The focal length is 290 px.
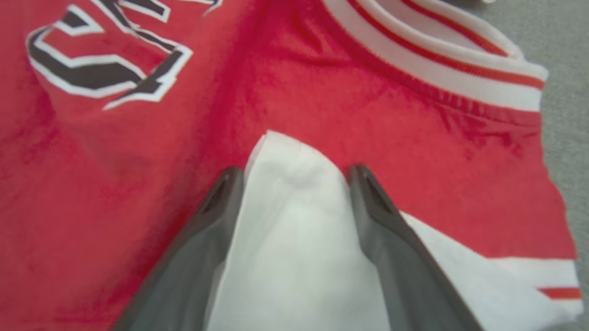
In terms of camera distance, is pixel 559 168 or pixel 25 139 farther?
pixel 559 168

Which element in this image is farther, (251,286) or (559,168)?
(559,168)

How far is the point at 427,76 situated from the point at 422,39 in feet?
0.04

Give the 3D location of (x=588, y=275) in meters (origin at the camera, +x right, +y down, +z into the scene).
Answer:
(0.102, 0.038, 0.103)

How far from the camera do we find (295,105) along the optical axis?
0.11 metres

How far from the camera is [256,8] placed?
0.10 metres

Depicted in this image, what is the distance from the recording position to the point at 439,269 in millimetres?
70

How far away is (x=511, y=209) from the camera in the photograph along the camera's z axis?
10.1 cm

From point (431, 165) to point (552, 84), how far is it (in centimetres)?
7.7

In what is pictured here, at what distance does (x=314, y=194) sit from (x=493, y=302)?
0.06 meters

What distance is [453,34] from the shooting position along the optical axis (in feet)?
0.34

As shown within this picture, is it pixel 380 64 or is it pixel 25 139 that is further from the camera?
pixel 380 64

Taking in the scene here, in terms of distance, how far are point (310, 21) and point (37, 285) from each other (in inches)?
4.82

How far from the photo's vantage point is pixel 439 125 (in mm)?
113

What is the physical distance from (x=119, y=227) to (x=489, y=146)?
0.411 ft

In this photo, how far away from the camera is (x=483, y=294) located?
8.5 cm

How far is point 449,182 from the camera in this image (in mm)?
106

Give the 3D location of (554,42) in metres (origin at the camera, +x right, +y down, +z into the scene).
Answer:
(0.126, -0.060, 0.141)

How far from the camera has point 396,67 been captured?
111 mm

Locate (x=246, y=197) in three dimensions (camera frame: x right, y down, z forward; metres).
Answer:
(-0.015, 0.011, 0.096)

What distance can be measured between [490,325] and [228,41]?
4.40 inches
